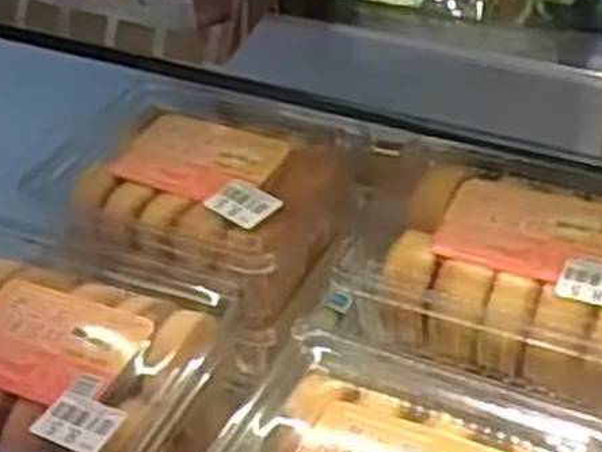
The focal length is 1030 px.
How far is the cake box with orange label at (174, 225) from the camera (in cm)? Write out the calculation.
Endpoints: (76, 125), (342, 243)
Actual size ≈ 18.6 cm
Size in the image = sqrt((342 - 76)^2 + (243 - 125)^2) = 291 px
Depth = focal length * actual size / size in the image = 1030 * 18.6 / 291 = 65.8 cm
